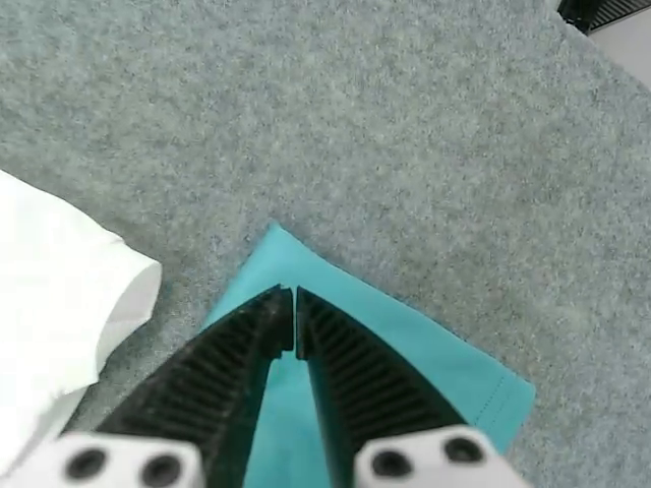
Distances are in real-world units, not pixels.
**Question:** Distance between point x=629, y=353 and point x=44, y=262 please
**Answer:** about 35.1 centimetres

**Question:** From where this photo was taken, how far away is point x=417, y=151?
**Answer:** about 26.0 centimetres

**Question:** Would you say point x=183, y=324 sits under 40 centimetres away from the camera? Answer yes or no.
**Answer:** yes

